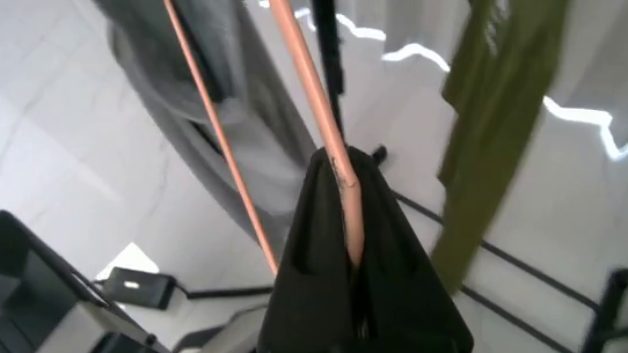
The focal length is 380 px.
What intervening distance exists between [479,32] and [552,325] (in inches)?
30.05

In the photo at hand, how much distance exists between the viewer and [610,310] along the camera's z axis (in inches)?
35.72

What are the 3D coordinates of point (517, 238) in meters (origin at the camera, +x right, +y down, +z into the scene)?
(0.570, 0.175, 1.053)

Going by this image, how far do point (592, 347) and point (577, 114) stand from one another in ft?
2.313

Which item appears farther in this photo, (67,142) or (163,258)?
(67,142)

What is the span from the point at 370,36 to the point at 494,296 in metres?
1.067

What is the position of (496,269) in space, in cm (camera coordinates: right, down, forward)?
(49.2, 24.9, 101.5)

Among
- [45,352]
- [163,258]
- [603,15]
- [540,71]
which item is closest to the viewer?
[540,71]

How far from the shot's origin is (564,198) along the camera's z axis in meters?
1.086

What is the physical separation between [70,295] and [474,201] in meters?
0.452

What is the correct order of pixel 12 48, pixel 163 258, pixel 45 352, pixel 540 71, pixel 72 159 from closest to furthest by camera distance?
1. pixel 540 71
2. pixel 45 352
3. pixel 163 258
4. pixel 72 159
5. pixel 12 48

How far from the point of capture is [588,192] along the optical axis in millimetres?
1082

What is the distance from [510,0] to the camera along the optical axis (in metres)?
0.390

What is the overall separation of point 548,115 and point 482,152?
1074 mm

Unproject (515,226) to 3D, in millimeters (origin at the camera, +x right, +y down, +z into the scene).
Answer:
(573, 141, 1070)

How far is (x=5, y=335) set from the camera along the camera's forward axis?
39.7 centimetres

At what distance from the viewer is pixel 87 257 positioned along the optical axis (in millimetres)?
1206

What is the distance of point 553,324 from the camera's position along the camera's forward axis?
3.053 ft

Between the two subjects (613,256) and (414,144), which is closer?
(613,256)

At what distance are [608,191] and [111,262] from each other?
4.977 feet

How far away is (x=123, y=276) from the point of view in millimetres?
1112

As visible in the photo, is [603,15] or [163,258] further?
[163,258]

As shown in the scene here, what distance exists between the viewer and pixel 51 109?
157.8 cm
